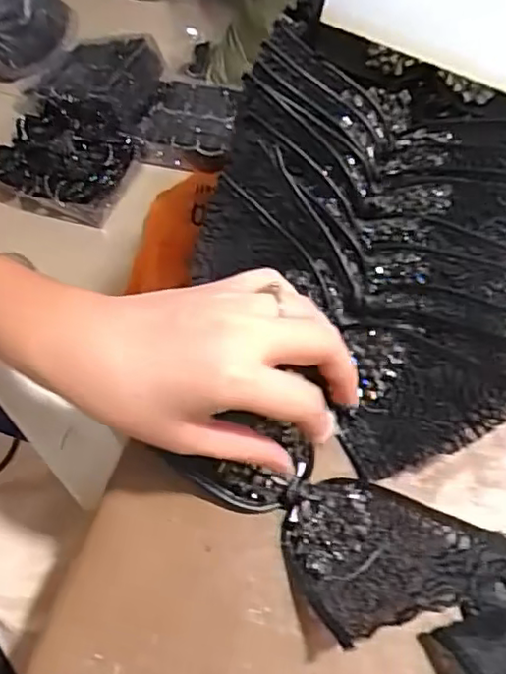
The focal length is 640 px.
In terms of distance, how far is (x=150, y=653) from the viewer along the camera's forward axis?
336 mm

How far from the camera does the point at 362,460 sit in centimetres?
37.7

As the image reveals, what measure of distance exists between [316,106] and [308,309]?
189 millimetres

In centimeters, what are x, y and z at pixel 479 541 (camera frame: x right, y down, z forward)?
(11.8, 10.7, 33.6)

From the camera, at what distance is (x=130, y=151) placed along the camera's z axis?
1.330 meters

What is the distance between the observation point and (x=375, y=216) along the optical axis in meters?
0.420

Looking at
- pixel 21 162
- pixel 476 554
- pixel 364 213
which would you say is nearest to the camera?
pixel 476 554

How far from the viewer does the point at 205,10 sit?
5.069ft

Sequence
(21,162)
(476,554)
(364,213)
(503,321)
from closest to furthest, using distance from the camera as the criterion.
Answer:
(476,554) < (503,321) < (364,213) < (21,162)

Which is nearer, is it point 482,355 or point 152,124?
point 482,355

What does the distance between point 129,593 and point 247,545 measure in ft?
0.228

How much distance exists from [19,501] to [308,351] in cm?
31.5

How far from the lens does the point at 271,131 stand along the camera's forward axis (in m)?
0.403

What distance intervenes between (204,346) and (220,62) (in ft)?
4.307

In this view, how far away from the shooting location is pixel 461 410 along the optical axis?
355 millimetres

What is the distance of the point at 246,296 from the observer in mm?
311

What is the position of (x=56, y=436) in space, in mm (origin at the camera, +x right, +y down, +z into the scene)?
(-139, 70, 446)

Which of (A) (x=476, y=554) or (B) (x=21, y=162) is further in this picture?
(B) (x=21, y=162)

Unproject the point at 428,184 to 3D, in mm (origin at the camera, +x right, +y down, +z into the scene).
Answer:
(113, -99, 417)

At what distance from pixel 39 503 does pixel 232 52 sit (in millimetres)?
1229

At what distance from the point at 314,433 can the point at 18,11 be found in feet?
4.628

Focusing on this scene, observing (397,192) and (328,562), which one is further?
(397,192)

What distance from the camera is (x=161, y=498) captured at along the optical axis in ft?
1.210
